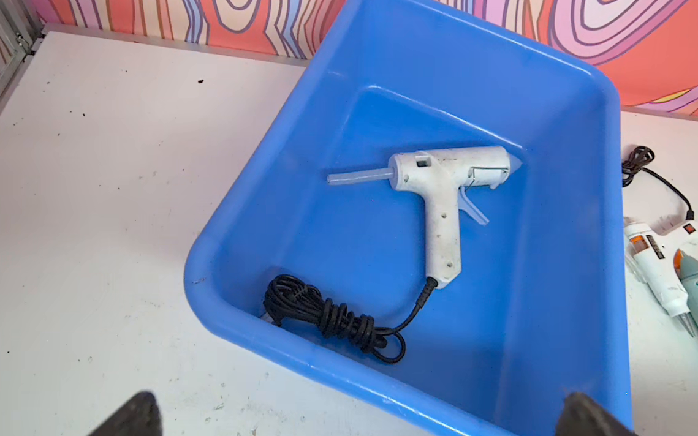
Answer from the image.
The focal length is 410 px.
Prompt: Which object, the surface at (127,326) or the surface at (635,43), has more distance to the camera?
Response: surface at (635,43)

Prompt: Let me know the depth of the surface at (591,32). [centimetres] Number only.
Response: 54.8

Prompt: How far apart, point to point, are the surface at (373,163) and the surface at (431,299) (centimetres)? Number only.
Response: 16.2

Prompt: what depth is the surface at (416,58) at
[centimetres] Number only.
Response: 49.2

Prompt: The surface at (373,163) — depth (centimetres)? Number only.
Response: 48.7

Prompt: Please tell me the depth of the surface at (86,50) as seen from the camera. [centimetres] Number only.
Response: 49.5

